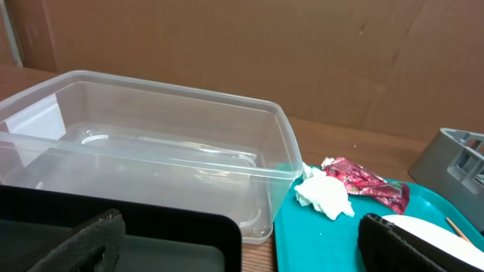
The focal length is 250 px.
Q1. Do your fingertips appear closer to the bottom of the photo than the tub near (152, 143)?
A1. Yes.

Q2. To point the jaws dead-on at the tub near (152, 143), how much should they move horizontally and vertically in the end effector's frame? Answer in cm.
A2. 15.0 cm left, 11.8 cm down.

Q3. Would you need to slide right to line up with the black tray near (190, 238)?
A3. No.

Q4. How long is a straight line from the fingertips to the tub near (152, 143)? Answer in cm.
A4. 34.6 cm.

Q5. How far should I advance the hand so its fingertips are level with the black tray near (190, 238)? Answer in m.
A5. 0.118 m.

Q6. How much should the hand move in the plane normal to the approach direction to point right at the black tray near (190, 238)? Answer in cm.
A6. 5.6 cm left, 14.2 cm down.

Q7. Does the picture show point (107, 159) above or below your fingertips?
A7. Above.

